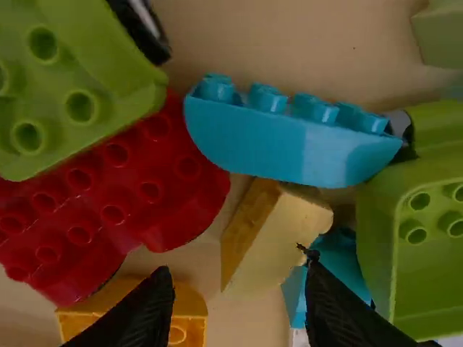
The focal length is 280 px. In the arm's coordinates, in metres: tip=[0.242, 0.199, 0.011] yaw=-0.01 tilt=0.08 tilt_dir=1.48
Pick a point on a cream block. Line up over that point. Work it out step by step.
Cream block: at (278, 235)
Where the gripper would land: (238, 266)
Error right in the image ~ 0.013 m
Error up in the image ~ 0.013 m
Image right, in the arm's axes = (cos(yaw), sin(yaw)) = (cos(-0.01), sin(-0.01)) = (1.000, -0.010)
Image up, in the arm's axes = (-sin(yaw), cos(yaw)) = (0.010, 1.000)
Move = error right * image right + error up * image up = 0.013 * (1.000, -0.010) + 0.013 * (0.010, 1.000) = (0.013, 0.013) m
Goal = tip + move = (0.242, 0.199) + (0.013, 0.013) = (0.255, 0.212) m
Length of the move = sqrt(0.013**2 + 0.013**2) = 0.018 m
Lined up already (within 0.02 m)? 0.018 < 0.02, so yes
